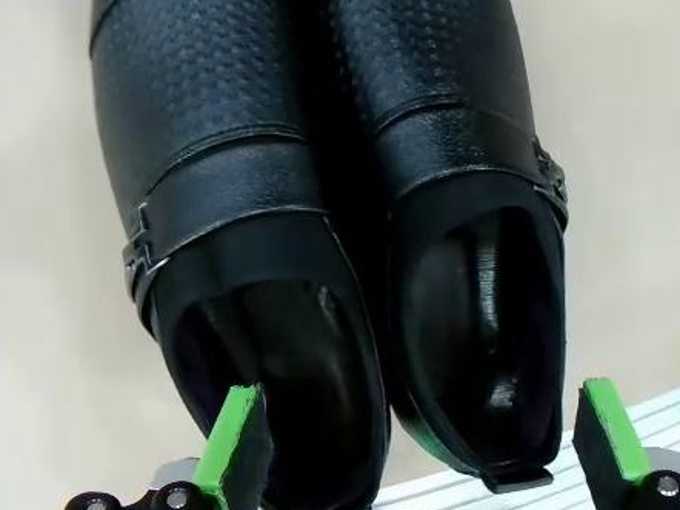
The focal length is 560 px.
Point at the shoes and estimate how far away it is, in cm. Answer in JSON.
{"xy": [428, 127], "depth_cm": 16.0}
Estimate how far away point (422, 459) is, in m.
0.292
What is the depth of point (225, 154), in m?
0.148
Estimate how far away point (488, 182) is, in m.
0.155
